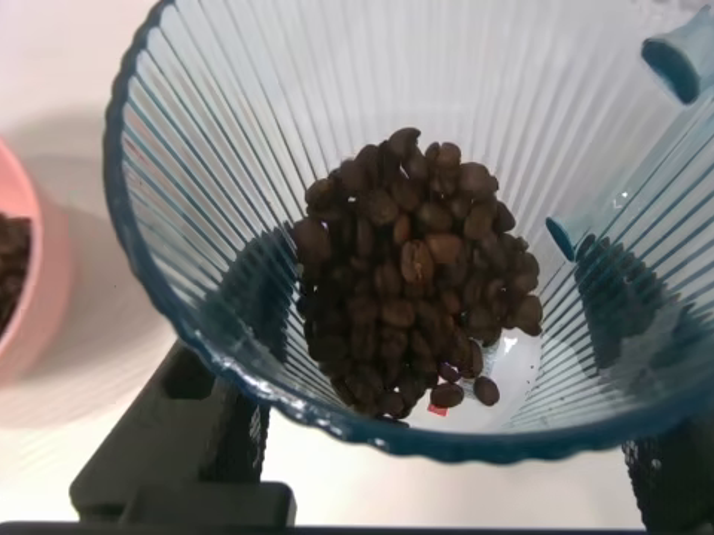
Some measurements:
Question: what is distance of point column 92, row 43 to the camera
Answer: 13 inches

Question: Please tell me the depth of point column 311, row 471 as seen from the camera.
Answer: 10 inches

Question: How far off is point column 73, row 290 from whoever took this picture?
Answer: 11 inches

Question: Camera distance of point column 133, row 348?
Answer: 11 inches

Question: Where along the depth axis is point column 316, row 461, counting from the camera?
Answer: 10 inches

